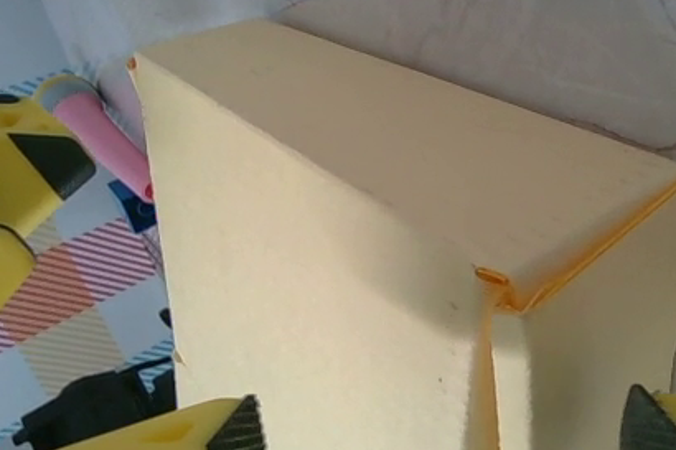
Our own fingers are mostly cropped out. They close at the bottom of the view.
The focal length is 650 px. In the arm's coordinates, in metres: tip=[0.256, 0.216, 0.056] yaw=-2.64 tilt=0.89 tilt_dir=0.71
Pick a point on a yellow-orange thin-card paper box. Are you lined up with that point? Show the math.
Yellow-orange thin-card paper box: at (436, 269)
Going straight down, the gripper lands at: (458, 416)
Error right in the picture ≈ -0.009 m
Error up in the picture ≈ 0.022 m
Picture right, in the arm's axes = (cos(yaw), sin(yaw)) = (cos(-2.64), sin(-2.64)) = (-0.877, -0.481)
Picture up, in the arm's axes = (-sin(yaw), cos(yaw)) = (0.481, -0.877)
Move = error right · picture right + error up · picture up = -0.009 · (-0.877, -0.481) + 0.022 · (0.481, -0.877) = (0.018, -0.015) m
Goal = tip + move = (0.256, 0.216) + (0.018, -0.015) = (0.274, 0.201) m
Distance to move = √(0.018² + (-0.015)²) = 0.023 m
Lined up (within 0.02 m)? 0.023 ≥ 0.02, so no
